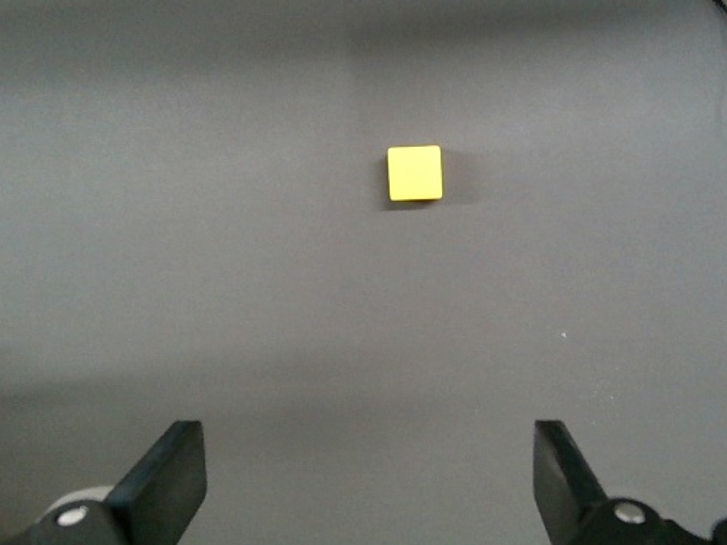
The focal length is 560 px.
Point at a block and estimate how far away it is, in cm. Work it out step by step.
Pixel: (415, 172)
Edges: (413, 145), (416, 202)
Apparent span = sqrt((416 - 413)**2 + (202 - 145)**2) = 57 px
True span ~ 5.4 cm
Depth = focal length * true span / apparent span = 560 * 5.4 / 57 = 53.1 cm
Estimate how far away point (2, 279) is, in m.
0.627
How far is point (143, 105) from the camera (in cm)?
59.6
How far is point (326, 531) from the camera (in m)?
0.636
